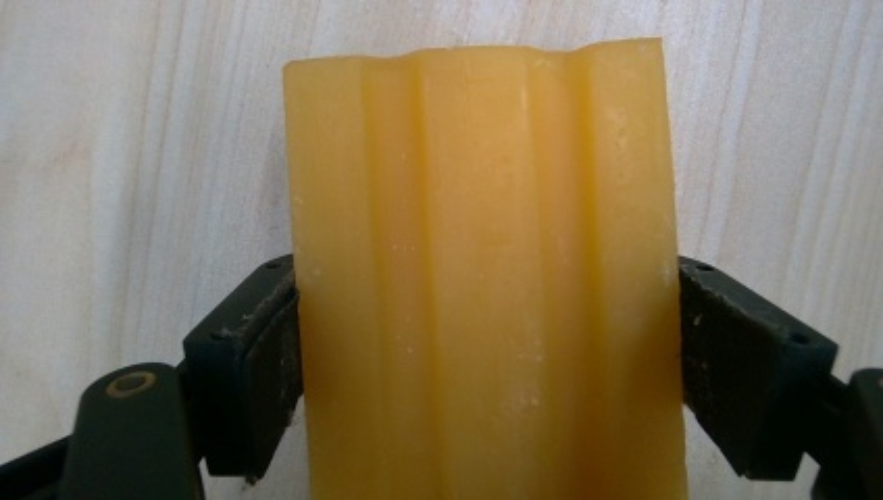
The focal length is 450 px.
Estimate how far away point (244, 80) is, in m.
0.111
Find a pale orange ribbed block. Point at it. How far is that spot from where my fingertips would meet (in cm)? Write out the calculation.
Where the fingertips would meet: at (480, 280), depth ≈ 11.4 cm
Pale orange ribbed block: at (482, 186), depth ≈ 7.3 cm
Forward = object depth - fingertip depth = 7.3 - 11.4 = -4.1 cm
Right of the fingertips ≈ -0.3 cm
Down from the fingertips ≈ -1.8 cm
Straight-line distance = sqrt(forward^2 + right^2 + down^2) = sqrt((-4.1)^2 + (-0.3)^2 + (-1.8)^2) = 4.5 cm
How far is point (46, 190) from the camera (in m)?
0.112
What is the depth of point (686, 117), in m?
0.113
